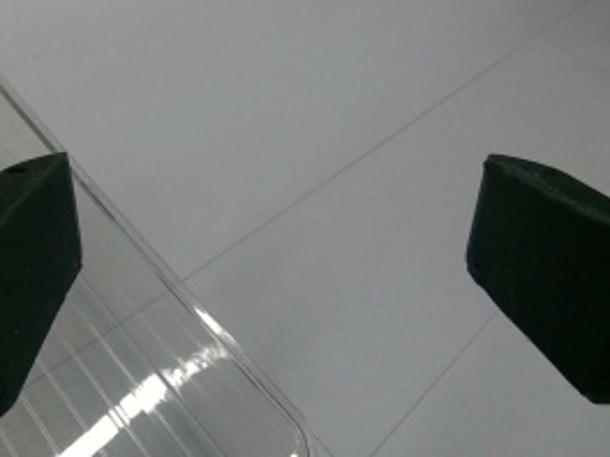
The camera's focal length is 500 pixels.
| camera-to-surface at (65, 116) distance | 22.7cm |
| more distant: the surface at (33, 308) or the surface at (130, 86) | the surface at (130, 86) |
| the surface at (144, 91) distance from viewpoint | 24.9cm |
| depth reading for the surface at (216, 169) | 22.8cm |
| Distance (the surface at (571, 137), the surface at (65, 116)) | 27.2cm |
